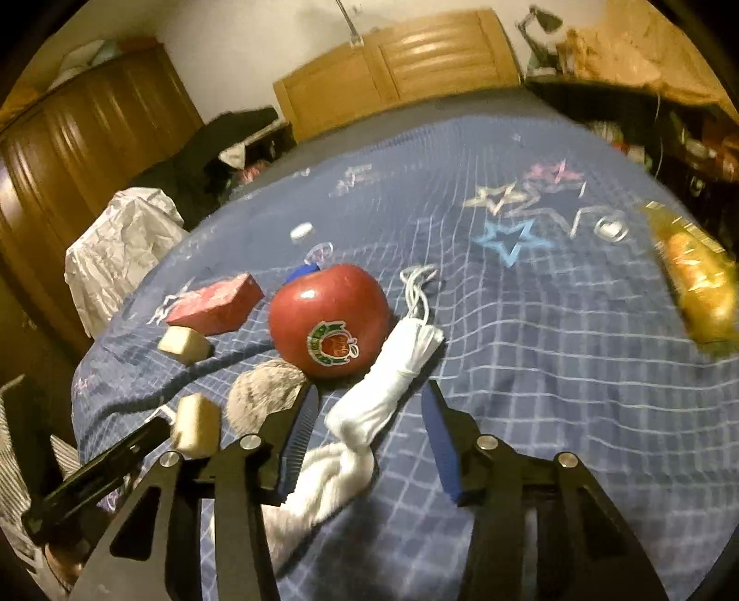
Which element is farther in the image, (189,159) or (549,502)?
(189,159)

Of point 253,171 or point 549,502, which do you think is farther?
point 253,171

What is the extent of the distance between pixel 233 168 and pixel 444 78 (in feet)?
4.315

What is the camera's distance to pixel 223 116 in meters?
1.500

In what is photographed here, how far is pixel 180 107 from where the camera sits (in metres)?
1.449

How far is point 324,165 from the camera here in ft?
1.973

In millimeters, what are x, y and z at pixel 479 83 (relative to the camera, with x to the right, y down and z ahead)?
(574, -1211, 1033)

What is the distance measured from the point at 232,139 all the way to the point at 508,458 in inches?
77.95

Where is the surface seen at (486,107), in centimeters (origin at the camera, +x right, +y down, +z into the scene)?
(37.1, -66.4, 67.2)

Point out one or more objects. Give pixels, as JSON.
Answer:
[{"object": "yellow wrapped packet", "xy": [698, 285]}, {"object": "apple", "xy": [330, 319]}, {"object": "white twisted cloth", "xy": [392, 388]}]

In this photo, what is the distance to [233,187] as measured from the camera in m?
1.398

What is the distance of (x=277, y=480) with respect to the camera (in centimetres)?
6.1

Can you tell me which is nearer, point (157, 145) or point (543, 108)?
point (543, 108)

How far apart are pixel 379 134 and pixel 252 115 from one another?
4.688 ft

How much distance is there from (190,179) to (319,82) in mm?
996

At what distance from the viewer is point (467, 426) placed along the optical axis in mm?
84

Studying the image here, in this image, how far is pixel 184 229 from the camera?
121.0cm

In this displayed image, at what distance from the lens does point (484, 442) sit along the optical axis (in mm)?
74
